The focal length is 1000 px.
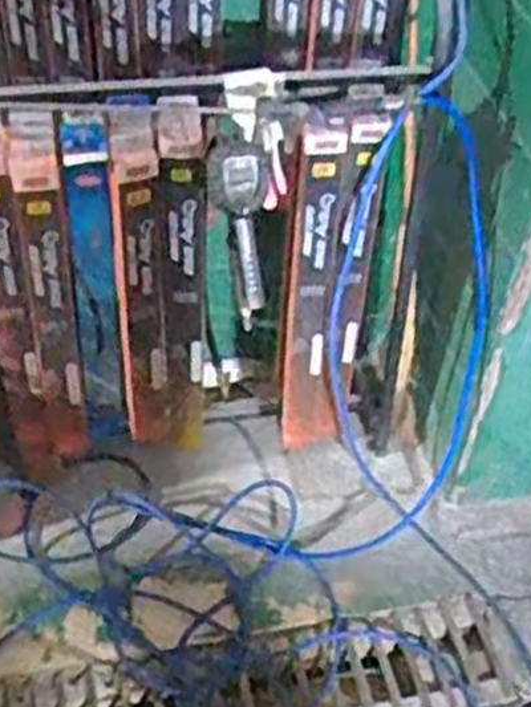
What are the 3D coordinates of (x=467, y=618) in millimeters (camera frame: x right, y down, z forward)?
(372, 487, 1810)

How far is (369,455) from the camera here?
2017 millimetres

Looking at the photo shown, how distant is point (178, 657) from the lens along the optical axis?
1.69 metres

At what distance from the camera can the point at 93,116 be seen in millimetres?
1356

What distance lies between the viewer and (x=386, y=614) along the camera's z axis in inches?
70.80

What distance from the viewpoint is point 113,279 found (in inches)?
60.04

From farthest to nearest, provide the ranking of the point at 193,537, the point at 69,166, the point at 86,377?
1. the point at 193,537
2. the point at 86,377
3. the point at 69,166

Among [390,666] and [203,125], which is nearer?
[203,125]

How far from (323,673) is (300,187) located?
2.748ft

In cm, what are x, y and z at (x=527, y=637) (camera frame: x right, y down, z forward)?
(47.7, 51.6, 178.9)

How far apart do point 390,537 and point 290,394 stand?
0.34m

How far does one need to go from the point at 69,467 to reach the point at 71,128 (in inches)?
28.50

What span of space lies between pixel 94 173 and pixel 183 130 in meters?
0.14

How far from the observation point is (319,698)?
1.68 metres

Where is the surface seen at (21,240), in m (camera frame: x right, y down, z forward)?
(-0.341, -0.158, 1.409)

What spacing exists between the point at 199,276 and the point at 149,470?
0.52 metres

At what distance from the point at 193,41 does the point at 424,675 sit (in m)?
1.13

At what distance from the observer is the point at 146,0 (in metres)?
1.51

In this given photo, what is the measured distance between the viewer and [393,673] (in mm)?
1726

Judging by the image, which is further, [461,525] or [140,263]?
[461,525]

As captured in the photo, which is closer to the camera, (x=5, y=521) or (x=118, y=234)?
(x=118, y=234)

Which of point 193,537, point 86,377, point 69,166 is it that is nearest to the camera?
point 69,166

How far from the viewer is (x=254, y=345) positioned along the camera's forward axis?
7.336 ft
